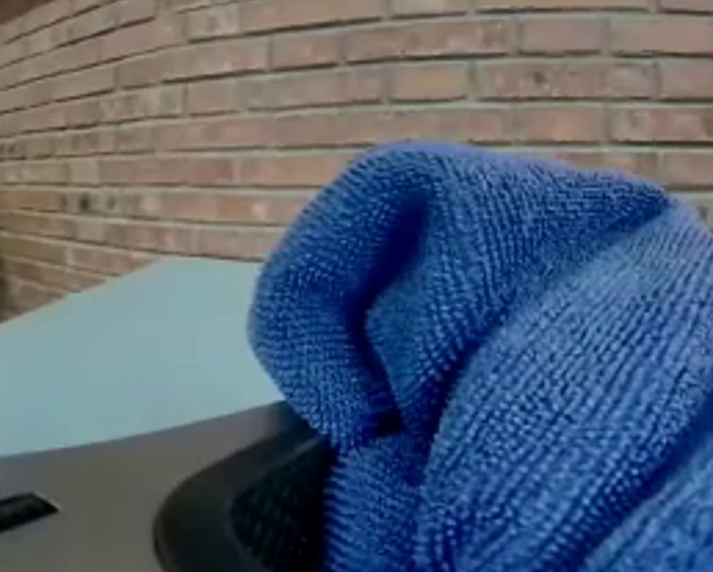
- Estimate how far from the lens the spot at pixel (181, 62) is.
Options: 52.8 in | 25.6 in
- 25.6 in
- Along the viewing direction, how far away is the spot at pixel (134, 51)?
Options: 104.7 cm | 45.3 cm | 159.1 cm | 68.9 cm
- 68.9 cm
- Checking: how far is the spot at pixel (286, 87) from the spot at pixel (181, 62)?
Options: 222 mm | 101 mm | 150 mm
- 222 mm
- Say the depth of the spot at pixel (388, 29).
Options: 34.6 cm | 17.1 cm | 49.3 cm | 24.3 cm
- 49.3 cm
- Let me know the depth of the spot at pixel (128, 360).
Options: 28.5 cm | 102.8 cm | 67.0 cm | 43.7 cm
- 43.7 cm
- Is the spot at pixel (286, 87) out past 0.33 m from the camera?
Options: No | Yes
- Yes
